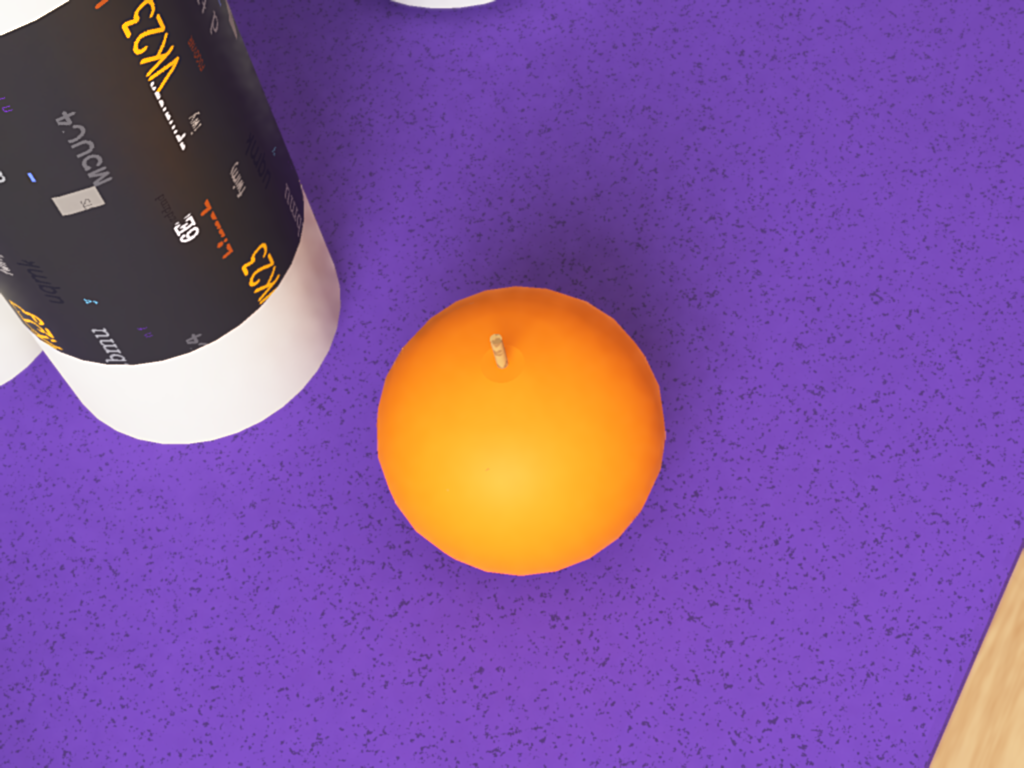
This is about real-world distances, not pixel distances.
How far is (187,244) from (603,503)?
105 mm

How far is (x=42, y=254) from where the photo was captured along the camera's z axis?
1.130 feet

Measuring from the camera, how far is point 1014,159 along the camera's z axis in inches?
16.82

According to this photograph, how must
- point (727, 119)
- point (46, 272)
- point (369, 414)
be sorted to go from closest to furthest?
point (46, 272)
point (369, 414)
point (727, 119)

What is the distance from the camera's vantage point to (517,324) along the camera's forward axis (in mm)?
353

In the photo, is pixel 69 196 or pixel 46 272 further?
pixel 46 272

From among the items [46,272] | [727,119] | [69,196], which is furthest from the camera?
[727,119]

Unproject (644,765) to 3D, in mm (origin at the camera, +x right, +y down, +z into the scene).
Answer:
(29, 84, 362)

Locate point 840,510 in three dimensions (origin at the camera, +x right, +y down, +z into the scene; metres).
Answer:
(0.077, 0.030, 0.385)

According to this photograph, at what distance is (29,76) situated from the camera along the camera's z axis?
29.8 centimetres

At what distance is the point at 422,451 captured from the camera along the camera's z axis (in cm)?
34.9

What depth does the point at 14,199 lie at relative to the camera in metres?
0.327

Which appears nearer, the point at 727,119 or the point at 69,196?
the point at 69,196

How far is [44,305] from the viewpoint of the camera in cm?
36.5

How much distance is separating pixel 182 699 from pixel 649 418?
0.129m

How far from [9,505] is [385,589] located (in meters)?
0.102

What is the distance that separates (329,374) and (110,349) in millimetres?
64

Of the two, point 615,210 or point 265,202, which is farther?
point 615,210

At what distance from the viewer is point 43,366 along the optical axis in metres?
0.436

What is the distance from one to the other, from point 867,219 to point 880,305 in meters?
0.026

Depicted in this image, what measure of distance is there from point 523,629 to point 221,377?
9.5 centimetres

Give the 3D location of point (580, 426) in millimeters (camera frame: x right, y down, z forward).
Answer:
(14, 9, 343)

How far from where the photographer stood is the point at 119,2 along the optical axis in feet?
0.983
